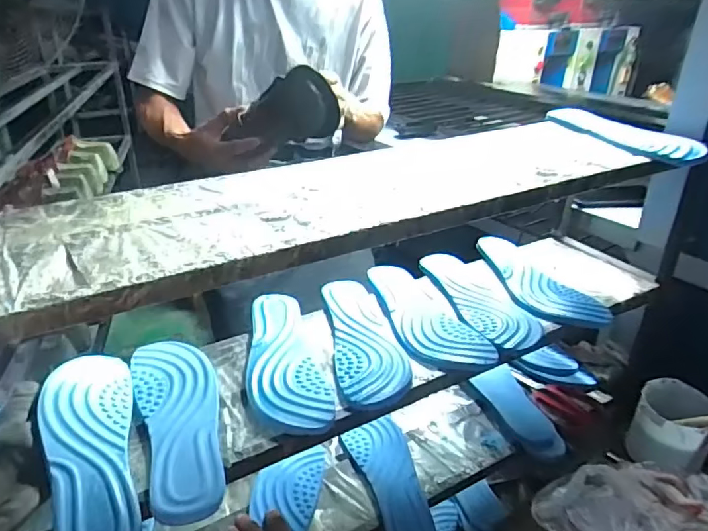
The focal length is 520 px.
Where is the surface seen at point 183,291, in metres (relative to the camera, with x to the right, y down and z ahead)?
(-0.125, 0.019, 0.382)

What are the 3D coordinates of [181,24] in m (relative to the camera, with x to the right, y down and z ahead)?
(-0.328, -0.459, 0.994)

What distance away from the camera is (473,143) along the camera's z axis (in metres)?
0.717

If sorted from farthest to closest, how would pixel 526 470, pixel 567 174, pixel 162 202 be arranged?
1. pixel 526 470
2. pixel 567 174
3. pixel 162 202

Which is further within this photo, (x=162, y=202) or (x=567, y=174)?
(x=567, y=174)

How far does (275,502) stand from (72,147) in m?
1.105

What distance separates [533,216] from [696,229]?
0.265 m

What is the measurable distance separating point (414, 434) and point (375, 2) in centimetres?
83.4

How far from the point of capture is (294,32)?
103.2 centimetres

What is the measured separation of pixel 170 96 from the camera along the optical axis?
1.041m

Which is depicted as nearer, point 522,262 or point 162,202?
point 162,202

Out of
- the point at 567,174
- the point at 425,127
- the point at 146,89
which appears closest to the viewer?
the point at 567,174

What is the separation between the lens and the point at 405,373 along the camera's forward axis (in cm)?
58.8

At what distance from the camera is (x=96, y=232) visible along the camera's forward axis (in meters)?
0.427

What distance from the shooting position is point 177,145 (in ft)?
3.046

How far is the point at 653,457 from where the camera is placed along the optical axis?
27.24 inches

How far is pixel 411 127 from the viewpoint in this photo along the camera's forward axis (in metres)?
1.334

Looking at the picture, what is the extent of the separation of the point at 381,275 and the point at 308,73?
0.318 m

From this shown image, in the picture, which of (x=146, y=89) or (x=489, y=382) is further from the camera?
(x=146, y=89)

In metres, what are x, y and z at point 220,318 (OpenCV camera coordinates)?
(-0.250, 0.100, 0.982)

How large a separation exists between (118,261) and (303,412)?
24.1cm

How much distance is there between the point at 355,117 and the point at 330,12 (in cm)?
21.8

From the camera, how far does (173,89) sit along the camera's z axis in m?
1.032
